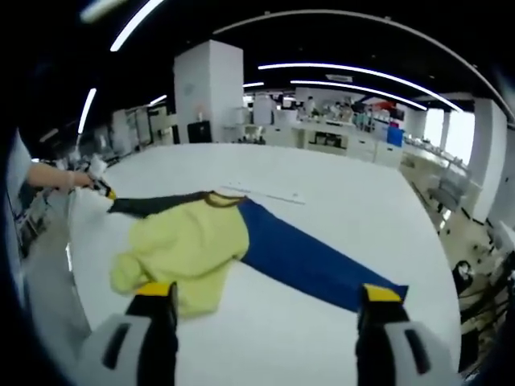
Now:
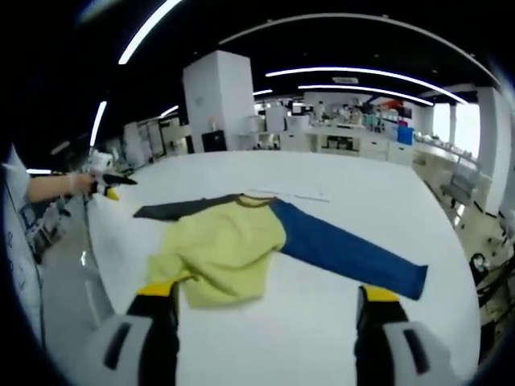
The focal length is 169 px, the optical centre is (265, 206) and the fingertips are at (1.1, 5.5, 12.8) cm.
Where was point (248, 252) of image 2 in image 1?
[206, 259]
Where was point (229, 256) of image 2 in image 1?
[186, 263]
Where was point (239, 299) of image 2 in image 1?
[191, 312]
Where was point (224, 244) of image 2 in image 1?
[183, 249]
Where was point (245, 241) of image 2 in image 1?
[205, 246]
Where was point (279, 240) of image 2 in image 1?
[241, 247]
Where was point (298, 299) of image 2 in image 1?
[254, 317]
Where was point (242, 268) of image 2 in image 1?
[197, 278]
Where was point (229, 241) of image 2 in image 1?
[190, 245]
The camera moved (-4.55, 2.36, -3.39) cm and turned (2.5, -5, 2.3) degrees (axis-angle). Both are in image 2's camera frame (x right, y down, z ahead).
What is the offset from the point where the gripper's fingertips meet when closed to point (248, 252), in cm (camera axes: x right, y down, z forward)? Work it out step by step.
Same point in image 1: (206, 259)
Lens distortion: too large to triangulate
Depth by eye ≈ 33.0 cm
Right of the camera ≈ -3.5 cm
Down from the camera ≈ 9.2 cm
From the fingertips = (right, down, depth) − fingertips = (-3.5, 9.2, 33.0) − (1.1, 5.5, 12.8) = (-4.6, 3.7, 20.2) cm
Between the fingers? no
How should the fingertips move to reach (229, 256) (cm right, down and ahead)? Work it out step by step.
Same point in image 1: (186, 263)
Lens distortion: too large to triangulate
Depth by eye ≈ 31.0 cm
Right of the camera ≈ -6.9 cm
Down from the camera ≈ 9.5 cm
From the fingertips = (right, down, depth) − fingertips = (-6.9, 9.5, 31.0) − (1.1, 5.5, 12.8) = (-8.0, 4.0, 18.2) cm
Between the fingers? no
